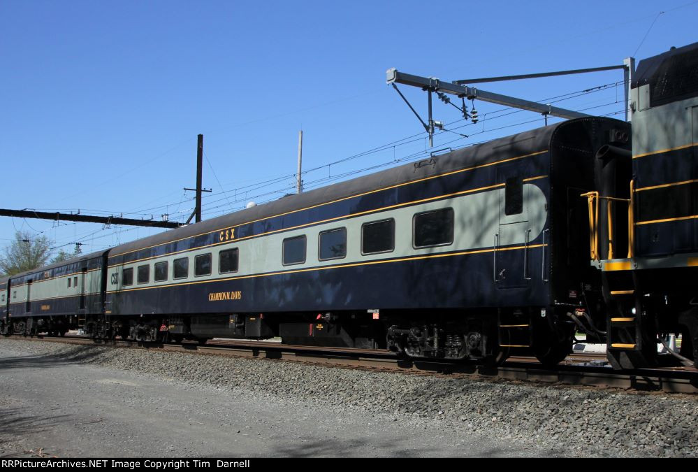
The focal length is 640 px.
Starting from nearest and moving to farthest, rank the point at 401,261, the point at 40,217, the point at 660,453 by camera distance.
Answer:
the point at 660,453
the point at 401,261
the point at 40,217

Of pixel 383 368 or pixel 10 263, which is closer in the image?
pixel 383 368

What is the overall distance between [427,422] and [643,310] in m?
2.96

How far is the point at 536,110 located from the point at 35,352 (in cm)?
1765

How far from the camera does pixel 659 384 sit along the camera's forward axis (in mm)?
8359

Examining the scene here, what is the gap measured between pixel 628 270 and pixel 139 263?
17.7m

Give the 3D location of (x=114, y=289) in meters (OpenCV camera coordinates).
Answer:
(-8.67, 1.99, 23.56)

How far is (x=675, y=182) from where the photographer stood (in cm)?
733

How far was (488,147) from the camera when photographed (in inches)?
401

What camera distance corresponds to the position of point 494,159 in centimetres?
995

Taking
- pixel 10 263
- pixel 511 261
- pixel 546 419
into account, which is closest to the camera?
pixel 546 419

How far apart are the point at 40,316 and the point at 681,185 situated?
31202 mm

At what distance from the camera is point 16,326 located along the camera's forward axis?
3628cm

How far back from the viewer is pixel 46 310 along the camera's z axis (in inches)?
1190

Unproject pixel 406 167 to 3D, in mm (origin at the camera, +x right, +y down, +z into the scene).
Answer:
(1071, -1280, 11898)

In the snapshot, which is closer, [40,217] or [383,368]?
[383,368]

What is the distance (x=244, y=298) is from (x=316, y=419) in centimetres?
811

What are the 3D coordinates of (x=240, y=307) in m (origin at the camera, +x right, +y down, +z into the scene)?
(-2.75, 1.81, 16.14)

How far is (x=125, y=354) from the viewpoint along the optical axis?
17734mm

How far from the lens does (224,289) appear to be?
1683 cm

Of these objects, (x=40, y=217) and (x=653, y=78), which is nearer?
(x=653, y=78)

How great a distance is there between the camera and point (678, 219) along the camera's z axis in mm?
7250

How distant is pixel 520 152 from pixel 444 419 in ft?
13.4
